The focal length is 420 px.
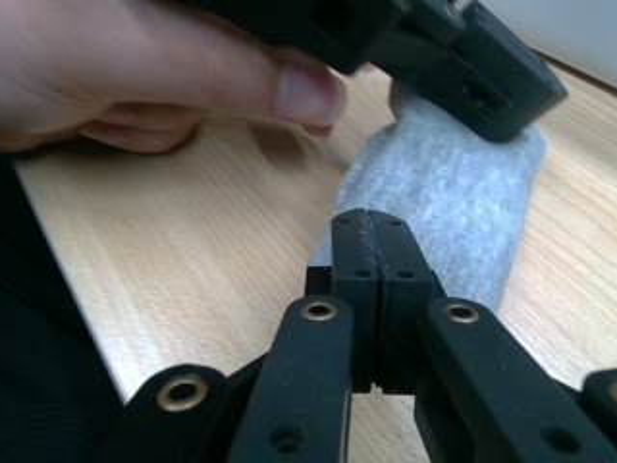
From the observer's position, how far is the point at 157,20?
0.304 ft

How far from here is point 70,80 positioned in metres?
0.101

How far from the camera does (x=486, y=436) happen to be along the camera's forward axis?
0.160ft

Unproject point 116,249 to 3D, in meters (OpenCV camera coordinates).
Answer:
(-0.061, 0.006, 0.136)

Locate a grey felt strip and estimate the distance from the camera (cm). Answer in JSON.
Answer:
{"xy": [450, 207], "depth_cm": 9.9}

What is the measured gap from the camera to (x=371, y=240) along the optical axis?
3.40 inches

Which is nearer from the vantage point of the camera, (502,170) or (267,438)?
(267,438)

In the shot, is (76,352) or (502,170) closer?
(502,170)

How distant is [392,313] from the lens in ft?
0.241

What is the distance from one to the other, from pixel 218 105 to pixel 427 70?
5.3 cm

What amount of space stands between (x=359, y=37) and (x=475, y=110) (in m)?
0.038

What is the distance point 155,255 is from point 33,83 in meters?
0.056

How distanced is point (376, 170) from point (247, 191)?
0.060m

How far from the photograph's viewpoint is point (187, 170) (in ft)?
0.509

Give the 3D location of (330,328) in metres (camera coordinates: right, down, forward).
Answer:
(0.004, 0.015, 0.065)

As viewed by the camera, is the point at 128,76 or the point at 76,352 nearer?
the point at 128,76

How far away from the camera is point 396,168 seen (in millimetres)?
101

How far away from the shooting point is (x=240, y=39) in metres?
0.096
